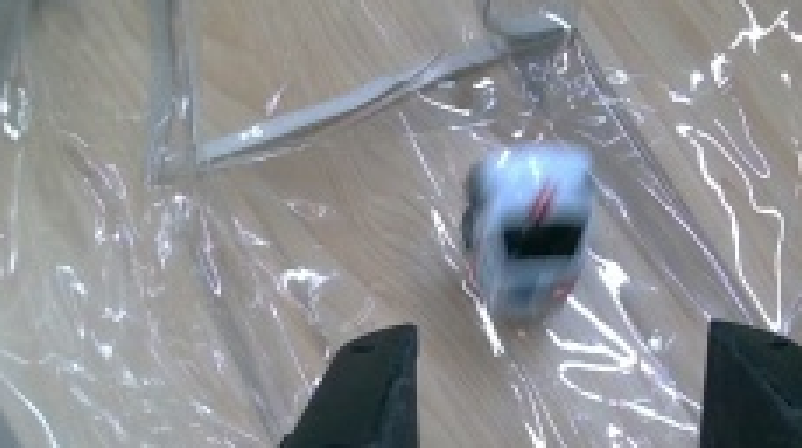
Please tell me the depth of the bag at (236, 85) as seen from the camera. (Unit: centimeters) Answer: 32.7
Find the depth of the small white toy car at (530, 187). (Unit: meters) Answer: 0.258
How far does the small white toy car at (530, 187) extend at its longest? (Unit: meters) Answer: 0.068
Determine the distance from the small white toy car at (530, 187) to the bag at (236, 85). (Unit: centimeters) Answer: 15.3
